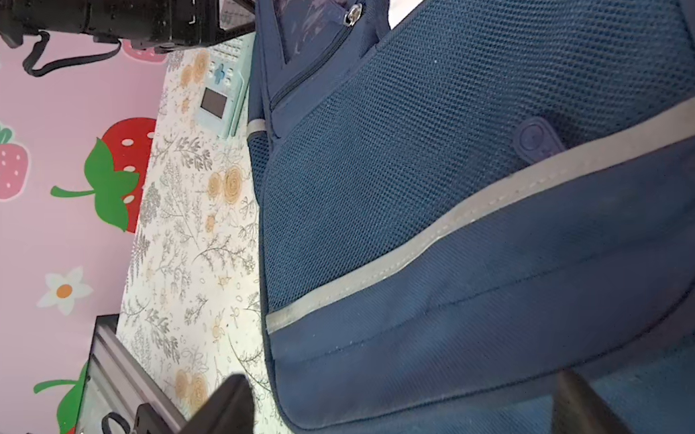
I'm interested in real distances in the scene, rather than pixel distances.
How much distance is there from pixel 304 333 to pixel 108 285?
61.6 cm

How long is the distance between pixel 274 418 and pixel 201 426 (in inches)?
13.68

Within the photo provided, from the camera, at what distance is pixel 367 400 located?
17.8 cm

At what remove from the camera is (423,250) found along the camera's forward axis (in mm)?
169

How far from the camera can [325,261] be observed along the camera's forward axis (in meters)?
0.23

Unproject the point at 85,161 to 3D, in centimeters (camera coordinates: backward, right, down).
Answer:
(-68.9, -36.7, -8.0)

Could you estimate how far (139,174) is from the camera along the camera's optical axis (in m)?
0.74

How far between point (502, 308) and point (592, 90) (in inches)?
2.65

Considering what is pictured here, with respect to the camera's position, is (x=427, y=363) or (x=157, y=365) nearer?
(x=427, y=363)

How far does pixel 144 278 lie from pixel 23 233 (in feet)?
0.57

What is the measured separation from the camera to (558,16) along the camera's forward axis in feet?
0.46

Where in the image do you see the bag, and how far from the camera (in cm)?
(532, 170), 13.1 cm

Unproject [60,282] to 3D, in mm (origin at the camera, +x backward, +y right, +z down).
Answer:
(-710, -397, 79)

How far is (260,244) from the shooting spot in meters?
0.27

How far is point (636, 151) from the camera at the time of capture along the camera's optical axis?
0.11m

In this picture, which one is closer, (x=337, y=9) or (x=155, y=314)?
(x=337, y=9)

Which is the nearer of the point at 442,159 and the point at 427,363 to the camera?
the point at 427,363

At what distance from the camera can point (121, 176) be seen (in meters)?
0.72
